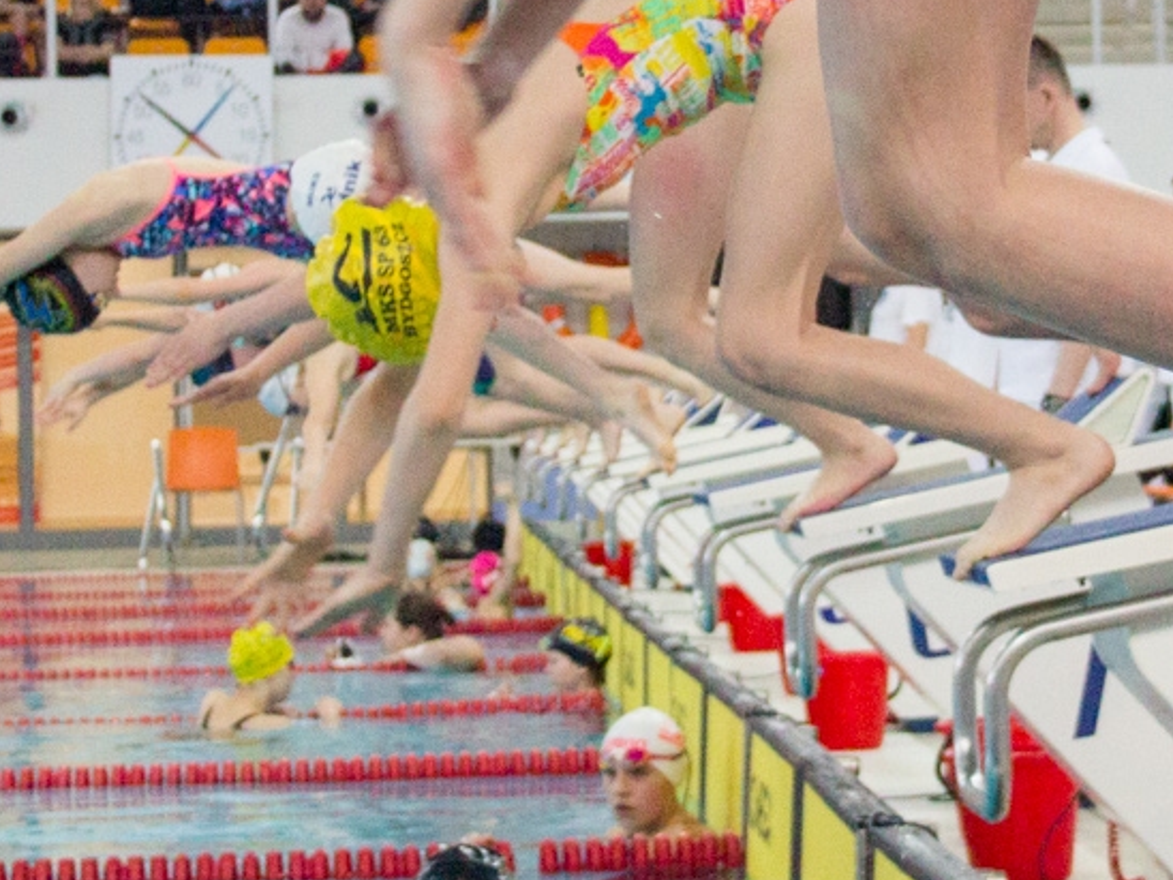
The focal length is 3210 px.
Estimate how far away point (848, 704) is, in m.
6.973
